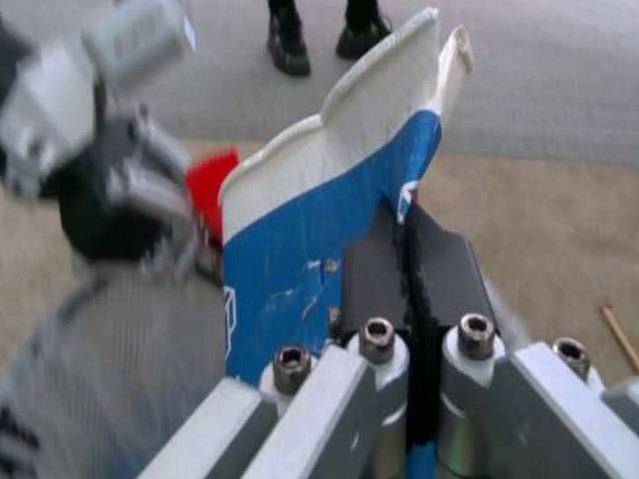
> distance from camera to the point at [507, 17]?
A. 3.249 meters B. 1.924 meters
B. 1.924 meters
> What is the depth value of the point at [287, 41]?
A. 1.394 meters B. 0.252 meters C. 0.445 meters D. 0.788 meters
A. 1.394 meters
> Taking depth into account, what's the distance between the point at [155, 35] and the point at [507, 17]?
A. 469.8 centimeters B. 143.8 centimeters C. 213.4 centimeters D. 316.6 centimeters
C. 213.4 centimeters
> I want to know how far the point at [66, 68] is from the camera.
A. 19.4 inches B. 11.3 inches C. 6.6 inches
C. 6.6 inches
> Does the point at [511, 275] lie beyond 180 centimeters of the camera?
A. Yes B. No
B. No
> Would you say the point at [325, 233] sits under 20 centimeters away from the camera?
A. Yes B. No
A. Yes
